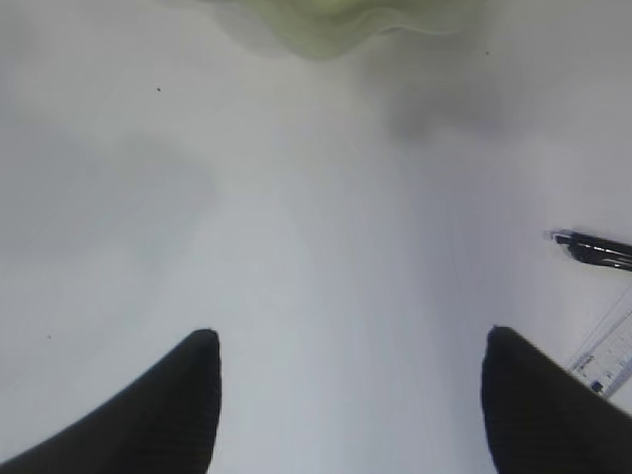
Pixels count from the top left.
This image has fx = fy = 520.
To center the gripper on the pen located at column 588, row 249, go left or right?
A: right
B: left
A
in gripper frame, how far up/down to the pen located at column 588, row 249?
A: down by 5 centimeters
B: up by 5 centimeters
A
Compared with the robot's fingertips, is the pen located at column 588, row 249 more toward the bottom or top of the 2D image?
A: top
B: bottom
A
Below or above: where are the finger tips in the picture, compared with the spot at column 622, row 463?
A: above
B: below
A
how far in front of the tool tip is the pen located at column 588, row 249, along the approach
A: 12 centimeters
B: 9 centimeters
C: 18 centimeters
C
